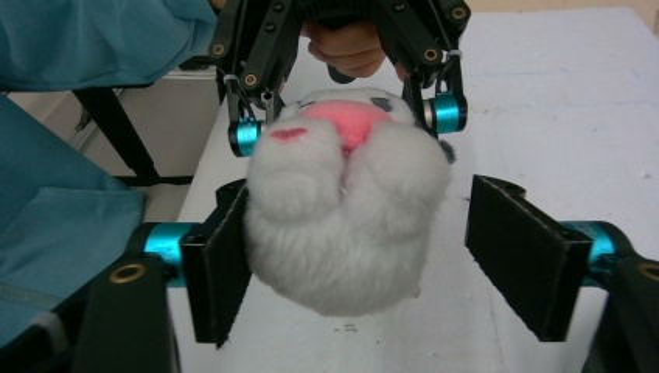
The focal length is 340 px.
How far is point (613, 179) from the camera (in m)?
0.291
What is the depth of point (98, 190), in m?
0.480
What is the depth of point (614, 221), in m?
0.268
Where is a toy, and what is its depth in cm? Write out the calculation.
Pixel: (342, 226)
Edge pixels: (247, 174), (430, 224)
Apparent size = √((430 − 247)² + (224 − 174)²) = 190 px
True size ≈ 4.2 cm
Depth = focal length × true size ÷ apparent size = 340 × 4.2 ÷ 190 = 7.5 cm
